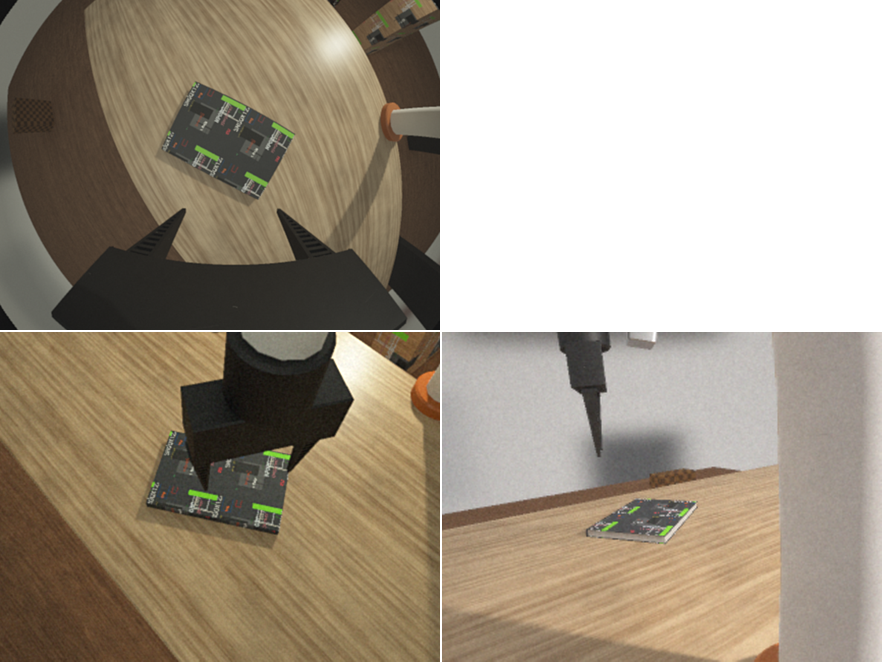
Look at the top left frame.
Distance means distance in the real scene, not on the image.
Q: Any idea how far pixel x=392, y=209 is from pixel x=210, y=150? Roughly is fine.
A: 50 cm
Q: What's the depth of the book located at x=227, y=140 in this frame? Roughly is fine.
A: 25 cm
Q: Tell me if pixel x=185, y=252 is nearer to the camera than 66 cm. Reply YES or NO.
A: YES
